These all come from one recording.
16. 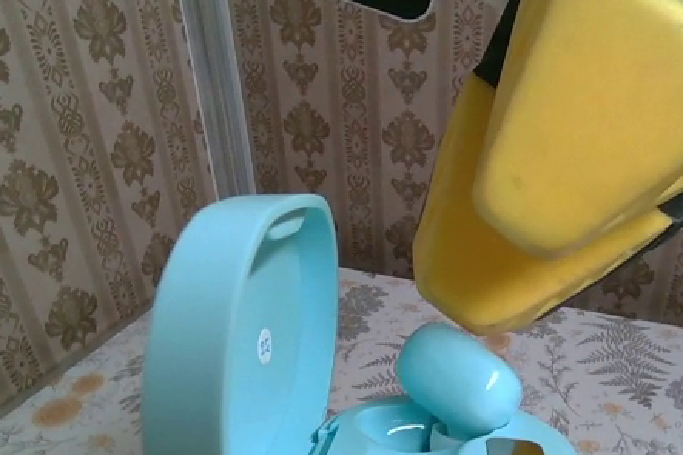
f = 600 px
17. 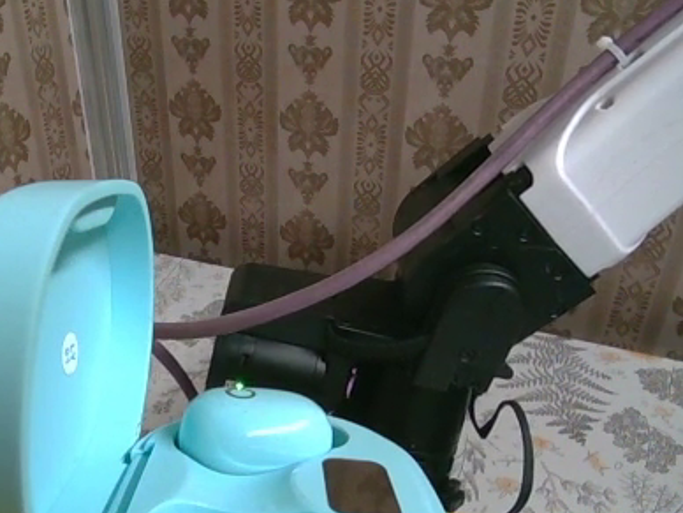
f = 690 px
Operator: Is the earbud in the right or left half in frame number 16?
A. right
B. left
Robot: A. right
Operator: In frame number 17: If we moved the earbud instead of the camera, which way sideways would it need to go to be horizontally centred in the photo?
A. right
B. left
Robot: A. right
